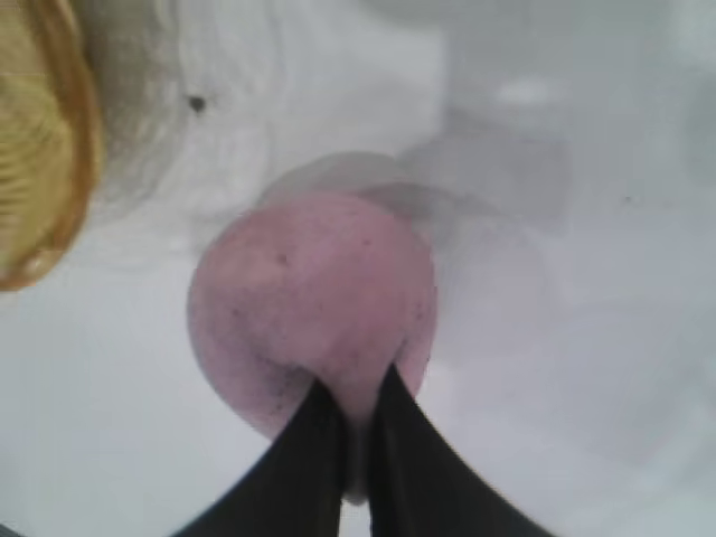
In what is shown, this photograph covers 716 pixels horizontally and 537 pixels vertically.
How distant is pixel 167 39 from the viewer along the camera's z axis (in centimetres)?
16.7

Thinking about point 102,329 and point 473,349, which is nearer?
point 473,349

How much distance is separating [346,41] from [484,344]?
10.1 cm

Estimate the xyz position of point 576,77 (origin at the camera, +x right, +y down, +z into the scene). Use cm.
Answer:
(5.4, -4.5, 14.6)

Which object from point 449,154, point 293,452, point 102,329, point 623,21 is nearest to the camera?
point 293,452

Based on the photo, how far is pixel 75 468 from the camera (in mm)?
257

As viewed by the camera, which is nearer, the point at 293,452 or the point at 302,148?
the point at 293,452

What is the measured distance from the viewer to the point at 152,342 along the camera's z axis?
21.7 cm

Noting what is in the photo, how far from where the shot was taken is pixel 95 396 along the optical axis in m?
0.236

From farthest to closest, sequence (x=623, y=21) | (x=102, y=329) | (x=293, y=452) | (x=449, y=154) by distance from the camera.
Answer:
(x=102, y=329) → (x=449, y=154) → (x=623, y=21) → (x=293, y=452)

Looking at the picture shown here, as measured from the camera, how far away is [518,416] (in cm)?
19.2

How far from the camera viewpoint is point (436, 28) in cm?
14.9

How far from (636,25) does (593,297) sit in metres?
0.074

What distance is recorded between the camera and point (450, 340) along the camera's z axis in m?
0.186

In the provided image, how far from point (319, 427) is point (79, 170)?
11.1cm

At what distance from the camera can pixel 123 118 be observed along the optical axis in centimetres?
18.1

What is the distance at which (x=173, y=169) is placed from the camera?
0.184 m

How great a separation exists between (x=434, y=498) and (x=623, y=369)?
0.409 ft

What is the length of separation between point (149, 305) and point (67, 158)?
67 mm

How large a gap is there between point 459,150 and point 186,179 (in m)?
0.087

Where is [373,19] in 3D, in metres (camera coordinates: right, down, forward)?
(0.003, -0.062, 0.152)

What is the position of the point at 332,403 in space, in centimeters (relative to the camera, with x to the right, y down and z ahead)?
(-0.5, 2.6, 10.1)

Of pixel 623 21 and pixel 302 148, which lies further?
pixel 302 148
